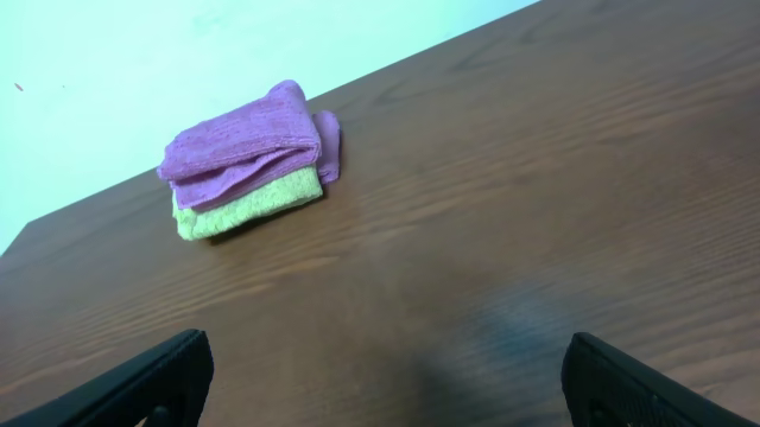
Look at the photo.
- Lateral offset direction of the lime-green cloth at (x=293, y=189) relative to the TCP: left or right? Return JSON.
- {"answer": "left"}
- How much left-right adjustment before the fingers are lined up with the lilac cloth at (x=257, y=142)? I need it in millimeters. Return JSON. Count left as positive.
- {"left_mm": 117}
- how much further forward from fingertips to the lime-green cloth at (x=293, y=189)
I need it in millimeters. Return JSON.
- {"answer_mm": 275}
